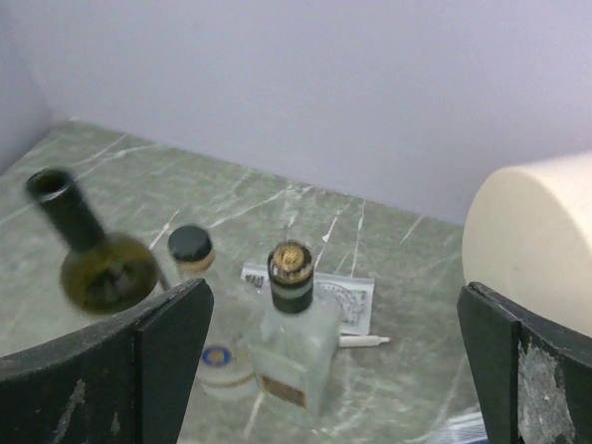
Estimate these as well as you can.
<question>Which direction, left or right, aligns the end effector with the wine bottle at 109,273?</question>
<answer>Left, no doubt.</answer>
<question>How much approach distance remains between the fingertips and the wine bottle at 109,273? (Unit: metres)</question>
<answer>Around 0.110 metres forward.</answer>
